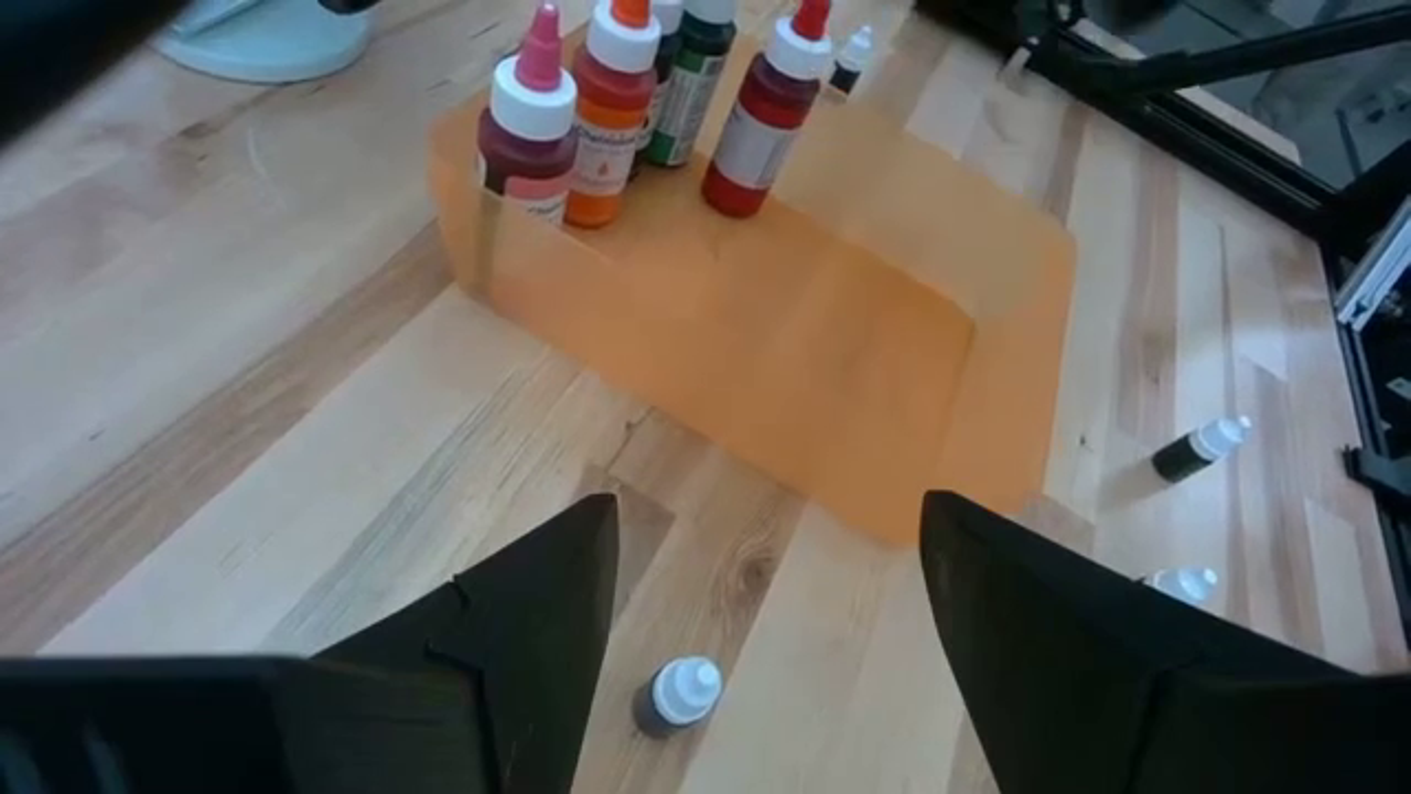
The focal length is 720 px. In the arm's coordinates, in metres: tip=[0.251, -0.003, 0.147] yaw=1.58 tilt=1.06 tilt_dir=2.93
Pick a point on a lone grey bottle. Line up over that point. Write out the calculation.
Lone grey bottle: at (680, 695)
Where the gripper would land: (569, 750)
Gap right in the image ≈ 0.022 m
Gap up in the image ≈ 0.009 m
Image right, in the arm's axes = (cos(yaw), sin(yaw)) = (cos(1.58), sin(1.58)) = (-0.009, 1.000)
Image up, in the arm's axes = (-sin(yaw), cos(yaw)) = (-1.000, -0.009)
Move = gap right × image right + gap up × image up = 0.022 × (-0.009, 1.000) + 0.009 × (-1.000, -0.009) = (-0.009, 0.022) m
Goal = tip + move = (0.251, -0.003) + (-0.009, 0.022) = (0.242, 0.019) m
Distance to move = √((-0.009)² + 0.022²) = 0.024 m
Lined up to begin with (within 0.02 m)? 0.024 ≥ 0.02, so no
